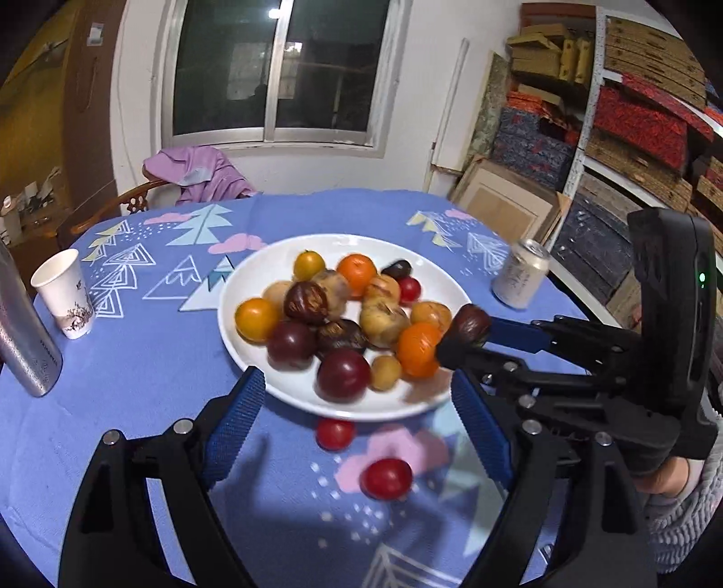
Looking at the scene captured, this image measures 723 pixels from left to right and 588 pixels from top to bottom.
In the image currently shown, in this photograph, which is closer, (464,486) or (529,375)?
(529,375)

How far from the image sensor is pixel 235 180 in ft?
2.711

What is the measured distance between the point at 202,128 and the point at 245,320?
4.558 feet

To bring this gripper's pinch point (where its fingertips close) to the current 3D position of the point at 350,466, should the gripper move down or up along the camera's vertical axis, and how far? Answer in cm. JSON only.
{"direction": "down", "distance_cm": 8.7}

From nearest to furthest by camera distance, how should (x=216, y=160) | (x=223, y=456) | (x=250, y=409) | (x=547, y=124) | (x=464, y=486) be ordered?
(x=223, y=456) < (x=250, y=409) < (x=464, y=486) < (x=216, y=160) < (x=547, y=124)

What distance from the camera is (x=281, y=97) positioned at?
1.072 m

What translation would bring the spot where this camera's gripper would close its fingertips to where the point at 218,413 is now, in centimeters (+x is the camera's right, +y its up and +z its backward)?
(-4.6, -0.4, 5.2)

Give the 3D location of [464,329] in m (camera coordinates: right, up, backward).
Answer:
(0.063, -0.018, -0.155)

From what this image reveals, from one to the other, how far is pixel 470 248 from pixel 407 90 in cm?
115.0

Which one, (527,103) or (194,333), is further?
(527,103)

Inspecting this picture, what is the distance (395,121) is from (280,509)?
5.000 feet

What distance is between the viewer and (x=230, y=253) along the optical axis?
0.352 metres

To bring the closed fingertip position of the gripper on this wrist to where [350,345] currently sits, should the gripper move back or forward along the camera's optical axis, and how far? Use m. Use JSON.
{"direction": "forward", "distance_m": 0.094}

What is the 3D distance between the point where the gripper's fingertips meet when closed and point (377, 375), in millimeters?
84

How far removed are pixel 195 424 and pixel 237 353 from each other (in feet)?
0.418

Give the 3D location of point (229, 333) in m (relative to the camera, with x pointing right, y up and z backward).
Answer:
(-0.104, -0.029, -0.210)

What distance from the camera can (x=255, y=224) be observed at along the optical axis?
419 millimetres

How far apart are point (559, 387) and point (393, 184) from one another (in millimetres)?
1515

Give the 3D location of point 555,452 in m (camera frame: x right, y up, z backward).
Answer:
(0.056, -0.044, -0.055)

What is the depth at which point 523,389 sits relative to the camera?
0.104 metres

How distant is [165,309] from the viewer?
0.259 metres

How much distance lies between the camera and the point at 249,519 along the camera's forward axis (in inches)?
5.09

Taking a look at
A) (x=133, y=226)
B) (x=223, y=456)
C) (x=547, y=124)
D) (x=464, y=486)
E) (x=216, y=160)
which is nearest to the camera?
(x=223, y=456)

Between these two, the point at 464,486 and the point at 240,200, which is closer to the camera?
the point at 464,486

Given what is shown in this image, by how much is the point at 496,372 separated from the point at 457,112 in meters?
1.591

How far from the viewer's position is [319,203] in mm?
517

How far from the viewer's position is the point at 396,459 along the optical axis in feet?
0.530
